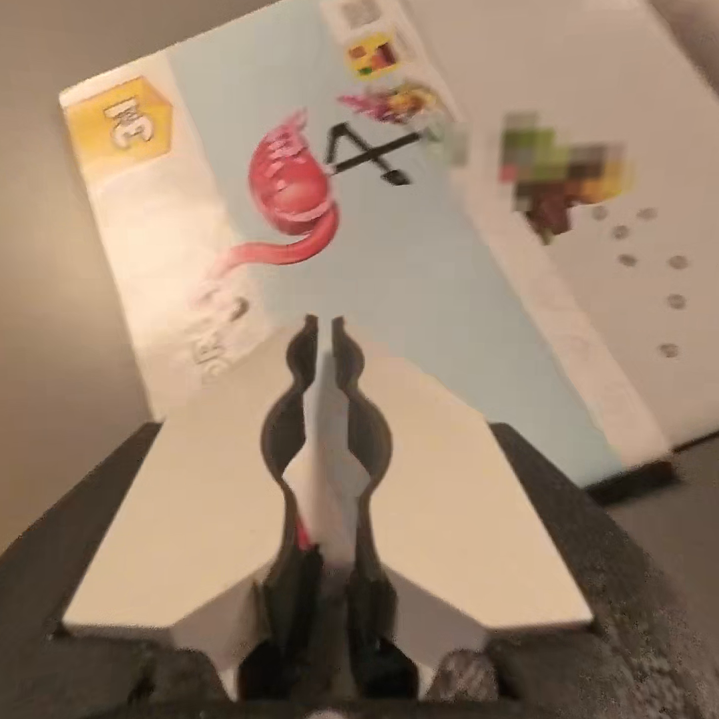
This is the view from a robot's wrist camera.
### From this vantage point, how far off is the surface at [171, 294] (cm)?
17.1

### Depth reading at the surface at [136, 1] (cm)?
21.3

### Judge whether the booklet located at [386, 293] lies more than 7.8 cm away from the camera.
Yes.

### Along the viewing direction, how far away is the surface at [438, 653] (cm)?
6.9

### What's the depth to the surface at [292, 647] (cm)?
13.7

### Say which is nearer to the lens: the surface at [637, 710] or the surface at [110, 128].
surface at [637, 710]

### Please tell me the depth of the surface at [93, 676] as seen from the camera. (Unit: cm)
5.6

